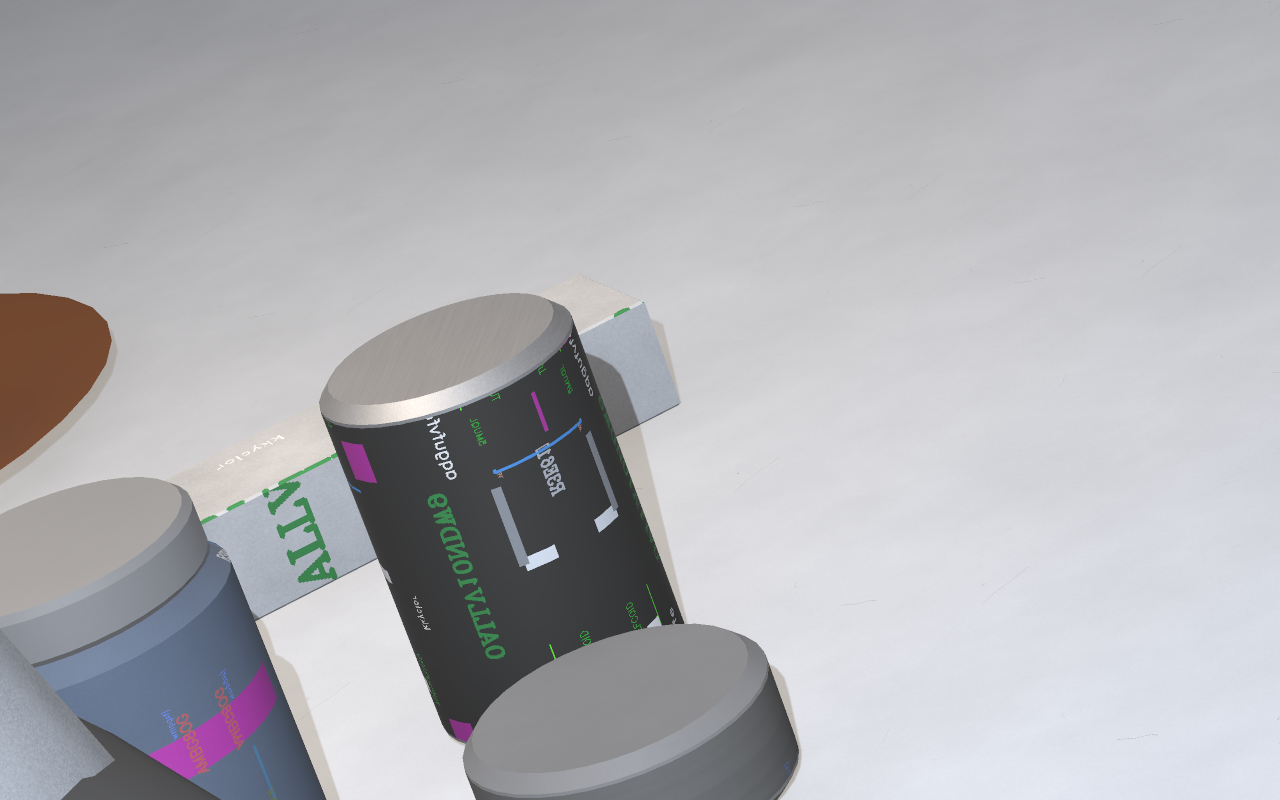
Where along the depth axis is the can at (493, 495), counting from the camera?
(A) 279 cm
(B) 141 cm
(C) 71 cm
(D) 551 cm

B

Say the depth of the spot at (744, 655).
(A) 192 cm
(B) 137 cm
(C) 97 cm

B

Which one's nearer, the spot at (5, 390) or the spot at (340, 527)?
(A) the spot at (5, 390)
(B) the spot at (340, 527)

B

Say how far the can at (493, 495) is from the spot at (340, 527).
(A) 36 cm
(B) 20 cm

B

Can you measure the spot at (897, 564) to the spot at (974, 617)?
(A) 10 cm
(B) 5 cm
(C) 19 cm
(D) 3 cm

B

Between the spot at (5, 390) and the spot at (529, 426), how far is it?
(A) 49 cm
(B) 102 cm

A

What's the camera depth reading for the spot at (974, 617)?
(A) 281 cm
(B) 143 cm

B

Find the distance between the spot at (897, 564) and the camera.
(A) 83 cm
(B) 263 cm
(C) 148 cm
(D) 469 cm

C

